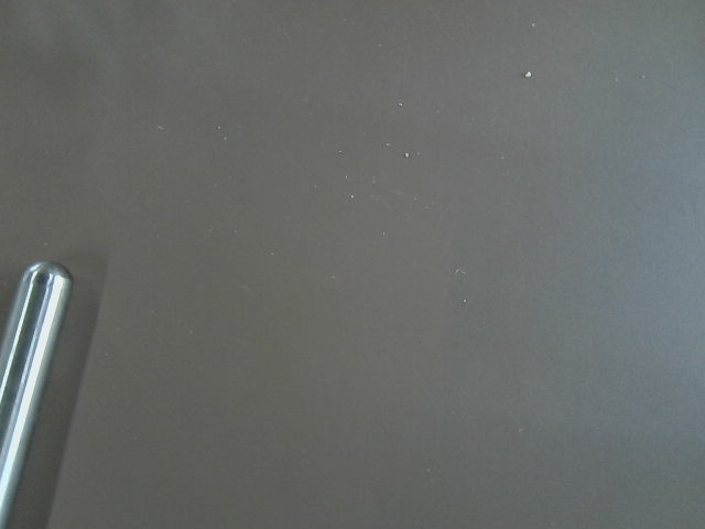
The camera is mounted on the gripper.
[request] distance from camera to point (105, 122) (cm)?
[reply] 25.8 centimetres
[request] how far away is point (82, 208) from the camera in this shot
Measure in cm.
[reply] 25.1 centimetres
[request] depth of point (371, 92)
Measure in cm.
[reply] 28.1 centimetres
